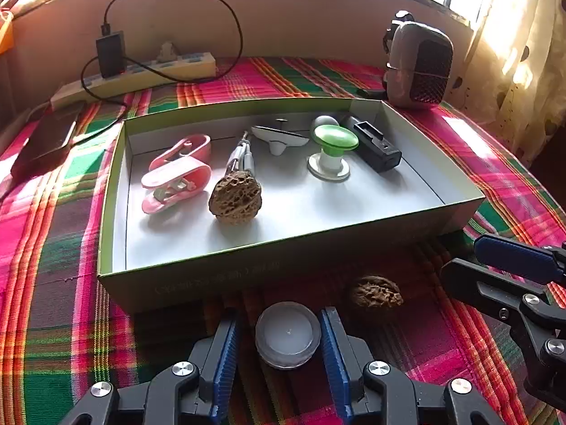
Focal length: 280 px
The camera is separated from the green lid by one hundred eighty-two millimetres.
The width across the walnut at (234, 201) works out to twenty-eight millimetres.
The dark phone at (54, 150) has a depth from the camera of one hundred ninety millimetres.
